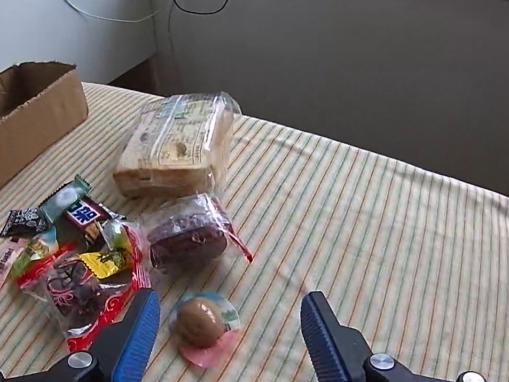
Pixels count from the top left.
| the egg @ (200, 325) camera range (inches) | 7 |
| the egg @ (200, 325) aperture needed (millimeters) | 28 |
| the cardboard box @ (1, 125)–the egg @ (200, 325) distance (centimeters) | 25 |
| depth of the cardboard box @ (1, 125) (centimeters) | 24 |
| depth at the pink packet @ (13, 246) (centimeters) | 22 |
